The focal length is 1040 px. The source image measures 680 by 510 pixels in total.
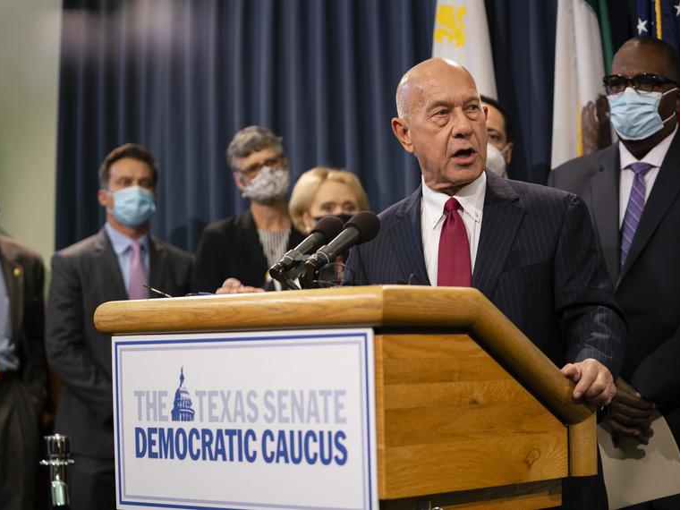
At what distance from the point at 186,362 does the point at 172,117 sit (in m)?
4.11

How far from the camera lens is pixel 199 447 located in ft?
6.12

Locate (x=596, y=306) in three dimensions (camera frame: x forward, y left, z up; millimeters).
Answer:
(2289, -562, -113)

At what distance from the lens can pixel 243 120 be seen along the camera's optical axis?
18.1ft

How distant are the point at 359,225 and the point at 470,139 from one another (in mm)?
533

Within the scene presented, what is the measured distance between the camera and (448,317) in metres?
1.70

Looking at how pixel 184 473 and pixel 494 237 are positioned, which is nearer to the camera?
pixel 184 473

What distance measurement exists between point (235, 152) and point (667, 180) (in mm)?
2091

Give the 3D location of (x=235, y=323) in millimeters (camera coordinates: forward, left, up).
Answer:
(1776, 178, -117)

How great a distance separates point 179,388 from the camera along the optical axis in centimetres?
190

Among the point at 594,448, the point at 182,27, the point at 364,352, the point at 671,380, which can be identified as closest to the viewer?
the point at 364,352

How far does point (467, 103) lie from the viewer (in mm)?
2451

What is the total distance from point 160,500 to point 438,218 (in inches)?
37.3

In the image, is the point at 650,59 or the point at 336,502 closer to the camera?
the point at 336,502

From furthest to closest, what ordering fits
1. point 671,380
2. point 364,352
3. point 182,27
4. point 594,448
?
1. point 182,27
2. point 671,380
3. point 594,448
4. point 364,352

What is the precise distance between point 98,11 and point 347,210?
2628 mm

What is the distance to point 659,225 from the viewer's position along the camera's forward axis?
11.0 feet

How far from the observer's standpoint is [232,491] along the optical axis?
1.81 metres

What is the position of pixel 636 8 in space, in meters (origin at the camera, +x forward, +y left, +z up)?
(4.48, -1.27, 1.06)

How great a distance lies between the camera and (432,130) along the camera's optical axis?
2476 millimetres

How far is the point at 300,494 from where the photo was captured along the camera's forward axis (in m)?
1.72

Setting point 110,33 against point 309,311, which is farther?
point 110,33

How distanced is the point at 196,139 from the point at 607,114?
7.78ft
